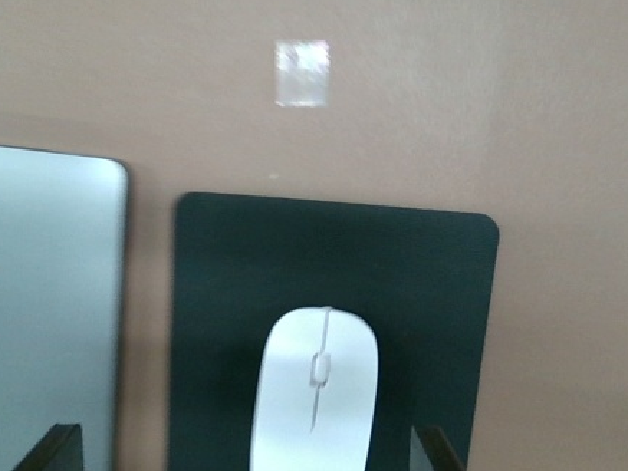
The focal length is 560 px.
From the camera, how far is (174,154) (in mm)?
272

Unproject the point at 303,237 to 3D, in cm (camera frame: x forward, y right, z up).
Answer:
(27.8, -0.5, -0.1)

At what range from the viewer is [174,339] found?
290mm

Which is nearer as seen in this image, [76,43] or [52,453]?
[52,453]

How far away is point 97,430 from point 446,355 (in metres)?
0.188

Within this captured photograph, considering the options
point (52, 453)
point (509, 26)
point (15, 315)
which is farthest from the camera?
point (15, 315)

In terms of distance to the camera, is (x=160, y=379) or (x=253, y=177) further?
(x=160, y=379)

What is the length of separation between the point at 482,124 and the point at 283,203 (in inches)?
3.98

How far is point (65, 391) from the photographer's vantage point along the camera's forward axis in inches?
11.33

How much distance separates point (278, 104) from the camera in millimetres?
266

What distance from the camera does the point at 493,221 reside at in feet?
0.899

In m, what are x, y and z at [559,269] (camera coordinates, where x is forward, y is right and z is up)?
(0.279, 0.120, -0.016)

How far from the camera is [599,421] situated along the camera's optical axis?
0.294 metres

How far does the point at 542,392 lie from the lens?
0.292 meters

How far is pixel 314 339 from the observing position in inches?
10.80

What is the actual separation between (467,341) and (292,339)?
0.291 feet

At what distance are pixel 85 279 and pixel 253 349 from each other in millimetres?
93

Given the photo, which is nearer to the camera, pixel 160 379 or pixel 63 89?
pixel 63 89

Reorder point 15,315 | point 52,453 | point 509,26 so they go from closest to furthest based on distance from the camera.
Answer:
point 52,453 → point 509,26 → point 15,315

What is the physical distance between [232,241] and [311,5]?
0.119m

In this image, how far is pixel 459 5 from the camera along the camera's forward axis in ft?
0.836

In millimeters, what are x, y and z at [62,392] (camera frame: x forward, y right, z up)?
(288, -133, -83)
